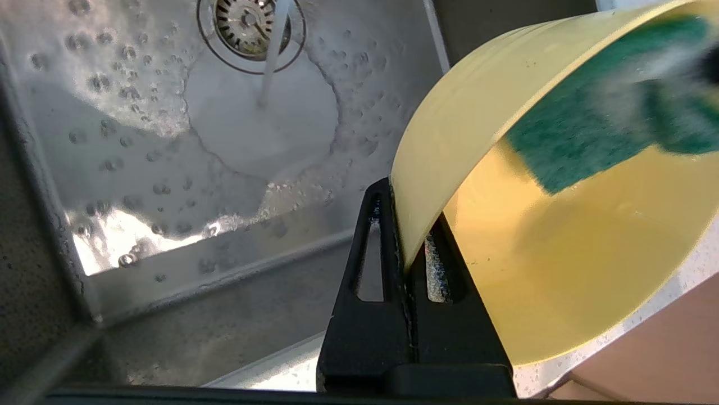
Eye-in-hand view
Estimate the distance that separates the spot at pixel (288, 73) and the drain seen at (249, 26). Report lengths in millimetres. Close to 67mm.
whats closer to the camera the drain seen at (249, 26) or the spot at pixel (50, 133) I'd say the spot at pixel (50, 133).
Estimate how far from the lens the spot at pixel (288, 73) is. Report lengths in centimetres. Roughly 42.6cm.
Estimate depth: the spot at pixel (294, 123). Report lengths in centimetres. Somewhere near 42.5cm.
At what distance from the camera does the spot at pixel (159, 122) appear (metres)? Roughly 0.375m from the viewpoint.
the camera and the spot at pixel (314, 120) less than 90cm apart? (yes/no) Yes.
